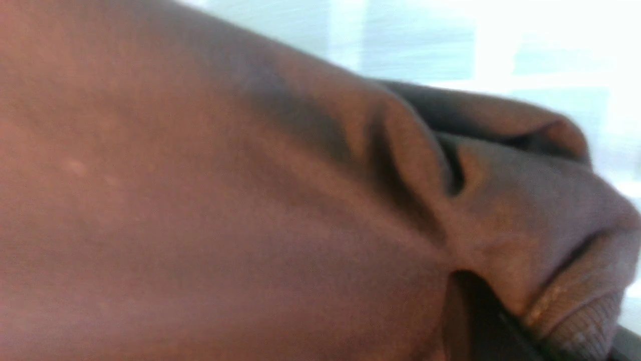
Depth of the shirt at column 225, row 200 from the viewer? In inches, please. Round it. Approx. 5 inches
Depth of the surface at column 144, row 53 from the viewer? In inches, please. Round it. Approx. 4 inches
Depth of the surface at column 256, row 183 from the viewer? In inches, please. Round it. Approx. 5 inches
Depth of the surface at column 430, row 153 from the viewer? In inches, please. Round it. Approx. 4 inches
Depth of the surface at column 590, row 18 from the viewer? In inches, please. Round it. Approx. 5 inches
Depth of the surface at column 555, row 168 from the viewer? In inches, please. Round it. Approx. 5 inches
